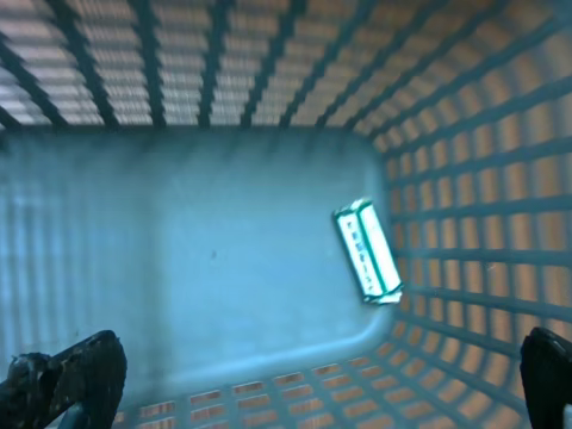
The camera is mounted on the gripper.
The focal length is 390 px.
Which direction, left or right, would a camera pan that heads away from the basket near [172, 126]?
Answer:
Right
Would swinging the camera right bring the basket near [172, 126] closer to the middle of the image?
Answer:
No
